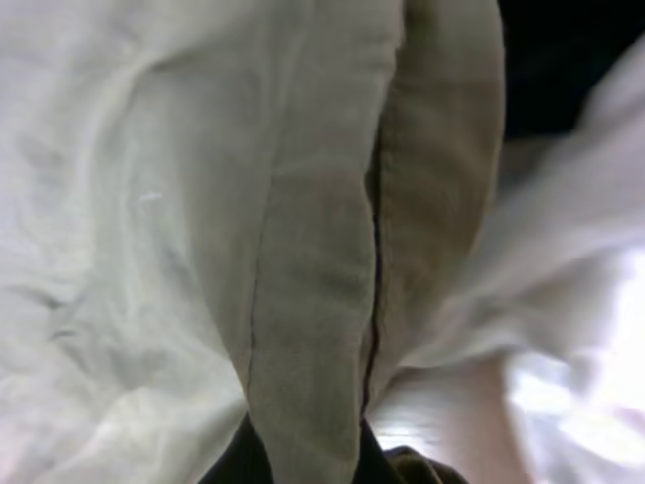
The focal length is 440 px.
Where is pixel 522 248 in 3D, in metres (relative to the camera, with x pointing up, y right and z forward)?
(-0.002, 0.066, 0.147)

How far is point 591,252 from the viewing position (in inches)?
5.58

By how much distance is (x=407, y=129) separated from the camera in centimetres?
13.9

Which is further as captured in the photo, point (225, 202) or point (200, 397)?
point (200, 397)

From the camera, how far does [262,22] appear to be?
0.173 meters

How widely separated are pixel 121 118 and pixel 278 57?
87 millimetres

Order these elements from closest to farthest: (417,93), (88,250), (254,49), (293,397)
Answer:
(293,397), (417,93), (254,49), (88,250)

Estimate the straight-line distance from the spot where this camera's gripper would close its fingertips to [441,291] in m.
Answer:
0.073

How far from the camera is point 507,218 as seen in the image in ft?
0.484

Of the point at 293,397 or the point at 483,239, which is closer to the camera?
the point at 293,397

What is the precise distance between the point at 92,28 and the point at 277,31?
98mm

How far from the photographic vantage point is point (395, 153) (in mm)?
137

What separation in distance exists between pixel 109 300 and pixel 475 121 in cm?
19.0

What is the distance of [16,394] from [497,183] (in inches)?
10.99

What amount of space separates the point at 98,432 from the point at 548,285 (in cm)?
23.5

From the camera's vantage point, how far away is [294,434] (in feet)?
0.212

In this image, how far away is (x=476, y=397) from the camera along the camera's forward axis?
0.177m

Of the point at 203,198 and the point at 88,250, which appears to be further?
the point at 88,250

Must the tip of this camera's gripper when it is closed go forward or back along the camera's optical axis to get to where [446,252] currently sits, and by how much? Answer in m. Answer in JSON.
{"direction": "forward", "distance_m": 0.052}

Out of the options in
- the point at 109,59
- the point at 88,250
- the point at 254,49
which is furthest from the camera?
the point at 88,250

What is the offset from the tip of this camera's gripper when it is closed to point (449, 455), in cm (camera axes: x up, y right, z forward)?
(-5.4, 5.6, 8.8)

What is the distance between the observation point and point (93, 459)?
0.238 m

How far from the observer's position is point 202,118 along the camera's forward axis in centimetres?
19.2

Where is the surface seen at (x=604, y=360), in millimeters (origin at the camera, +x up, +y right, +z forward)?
(-40, 95, 150)

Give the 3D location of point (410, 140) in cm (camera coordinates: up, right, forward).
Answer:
(3.2, 2.8, 13.9)

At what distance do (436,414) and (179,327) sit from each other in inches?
4.86

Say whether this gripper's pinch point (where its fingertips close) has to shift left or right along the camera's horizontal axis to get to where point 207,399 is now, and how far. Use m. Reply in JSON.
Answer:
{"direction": "left", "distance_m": 0.053}
